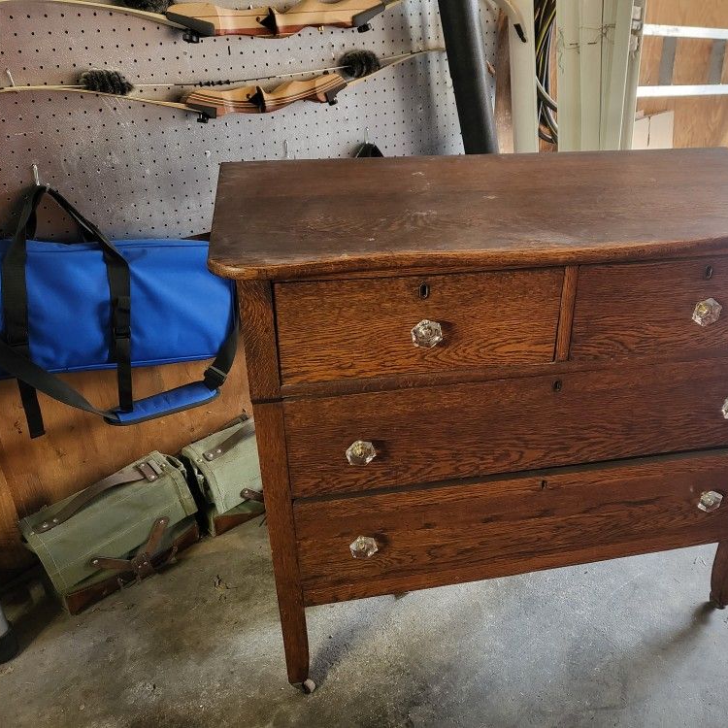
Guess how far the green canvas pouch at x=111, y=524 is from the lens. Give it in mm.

1856 millimetres.

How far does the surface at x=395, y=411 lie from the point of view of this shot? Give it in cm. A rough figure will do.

143 centimetres.

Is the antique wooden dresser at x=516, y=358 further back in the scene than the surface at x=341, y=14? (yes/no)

No.

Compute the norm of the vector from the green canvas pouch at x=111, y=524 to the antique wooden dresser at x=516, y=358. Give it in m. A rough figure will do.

0.95 metres.

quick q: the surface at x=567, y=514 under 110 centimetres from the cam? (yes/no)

No.

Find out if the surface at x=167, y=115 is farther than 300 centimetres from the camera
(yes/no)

No.

